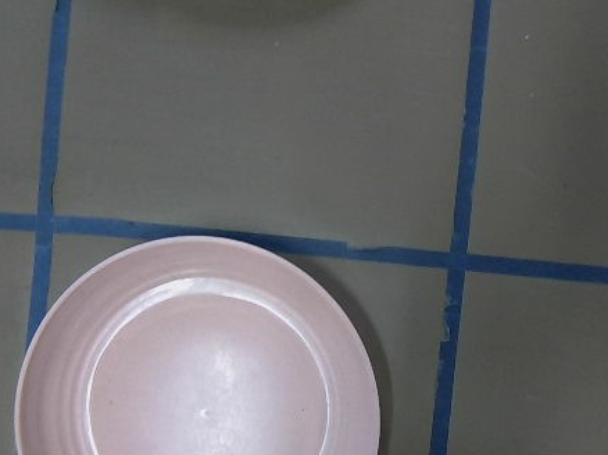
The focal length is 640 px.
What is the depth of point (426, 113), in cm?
37.5
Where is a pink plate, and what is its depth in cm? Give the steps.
Location: (196, 376)
Opposite edges: (16, 395), (378, 436)
Size in the image = √((378 − 16)² + (436 − 395)²) = 364 px
True size ≈ 20.4 cm
Depth = focal length × true size / size in the image = 640 × 20.4 / 364 = 35.9 cm
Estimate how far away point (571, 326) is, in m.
0.377
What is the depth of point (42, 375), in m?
0.363
